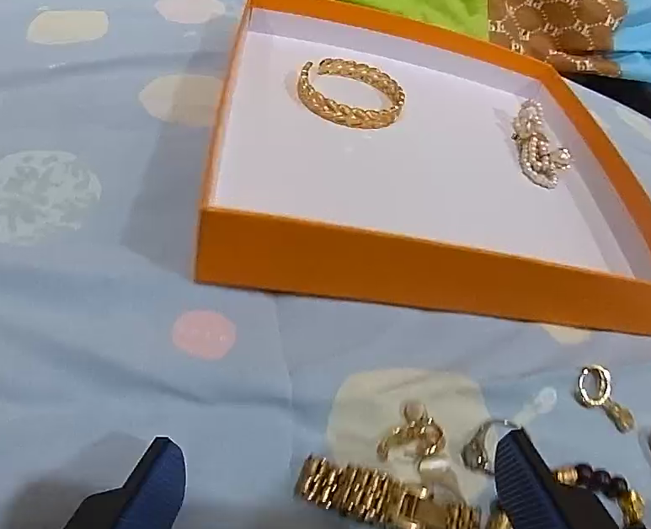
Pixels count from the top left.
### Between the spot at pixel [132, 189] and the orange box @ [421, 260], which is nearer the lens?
the orange box @ [421, 260]

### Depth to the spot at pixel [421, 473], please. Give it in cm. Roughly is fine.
14 centimeters

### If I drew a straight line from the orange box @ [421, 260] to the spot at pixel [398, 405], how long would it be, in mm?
45 millimeters

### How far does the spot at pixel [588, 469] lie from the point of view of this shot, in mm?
142 millimeters

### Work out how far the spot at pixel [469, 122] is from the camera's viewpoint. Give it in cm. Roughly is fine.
28 centimeters

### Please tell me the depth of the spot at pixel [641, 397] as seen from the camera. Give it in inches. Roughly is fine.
7 inches

